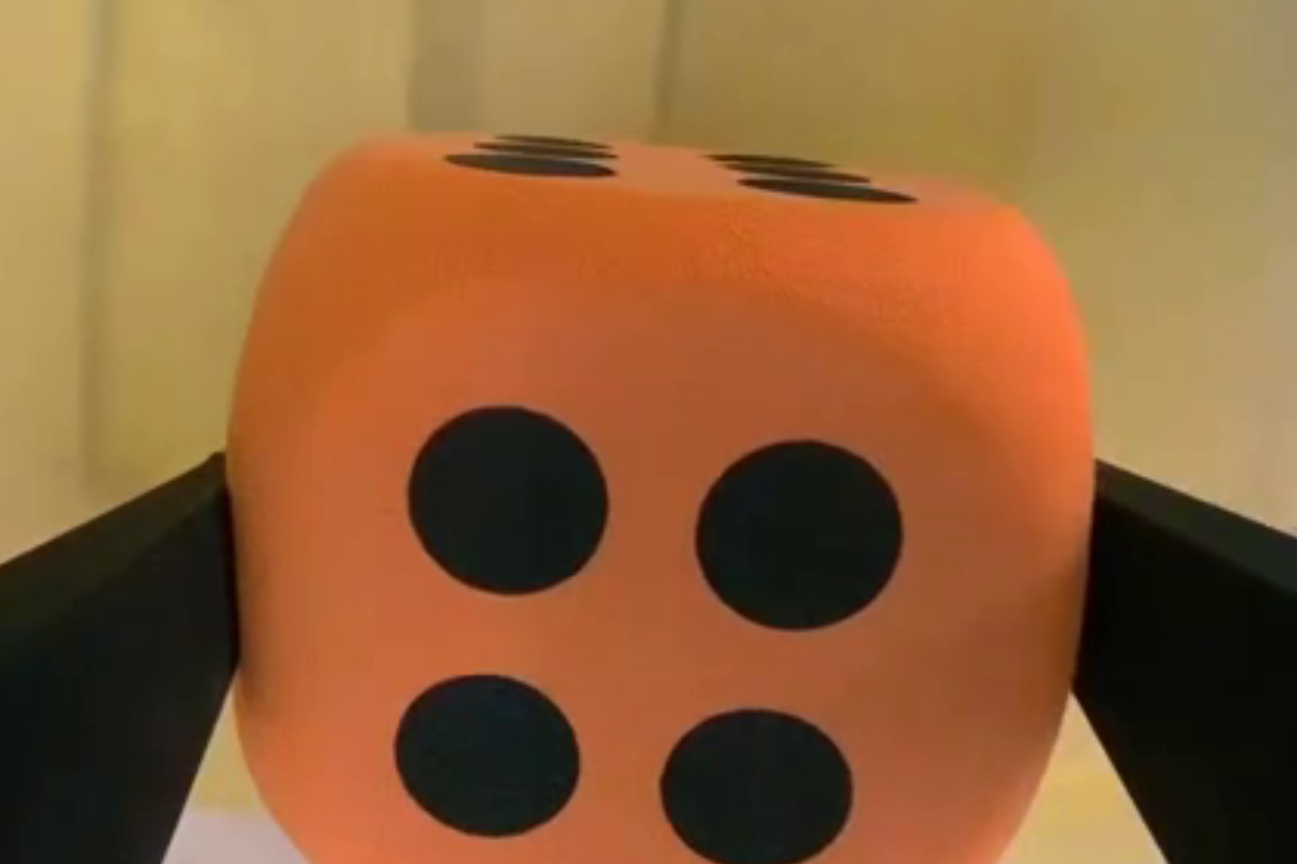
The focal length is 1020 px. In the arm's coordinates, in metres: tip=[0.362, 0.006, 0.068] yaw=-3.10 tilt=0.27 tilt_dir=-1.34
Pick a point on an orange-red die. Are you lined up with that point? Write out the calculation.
Orange-red die: pixel (667, 459)
Where the gripper would land: (657, 513)
Gap right in the picture ≈ -0.001 m
Gap up in the picture ≈ 0.011 m
Picture right, in the arm's axes = (cos(yaw), sin(yaw)) = (cos(-3.10), sin(-3.10)) = (-0.999, -0.042)
Picture up, in the arm's axes = (-sin(yaw), cos(yaw)) = (0.042, -0.999)
Move = gap right · picture right + gap up · picture up = -0.001 · (-0.999, -0.042) + 0.011 · (0.042, -0.999) = (0.001, -0.011) m
Goal = tip + move = (0.362, 0.006) + (0.001, -0.011) = (0.363, -0.005) m
Distance to move = √(0.001² + (-0.011)²) = 0.011 m
Lined up (within 0.02 m)? 0.011 < 0.02, so yes
